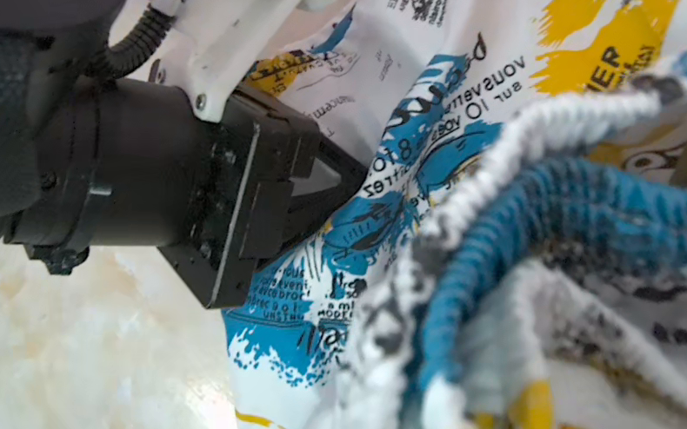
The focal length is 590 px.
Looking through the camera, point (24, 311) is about 369 millimetres away.
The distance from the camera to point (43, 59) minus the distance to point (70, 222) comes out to -81 millimetres.
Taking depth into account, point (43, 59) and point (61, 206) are 84 millimetres apart.
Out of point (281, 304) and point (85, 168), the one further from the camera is point (281, 304).
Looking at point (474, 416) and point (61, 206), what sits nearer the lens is point (474, 416).
